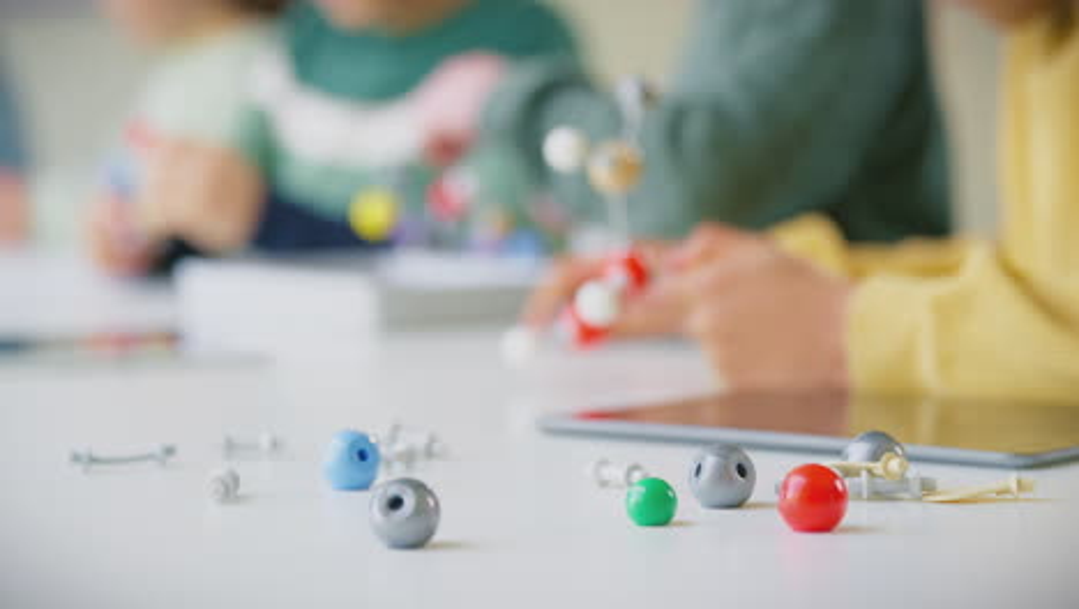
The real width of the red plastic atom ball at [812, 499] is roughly 2 centimeters.
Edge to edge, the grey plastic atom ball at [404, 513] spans 2 centimeters.
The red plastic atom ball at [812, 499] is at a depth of 70 centimeters.
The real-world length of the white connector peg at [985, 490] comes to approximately 4 centimeters.
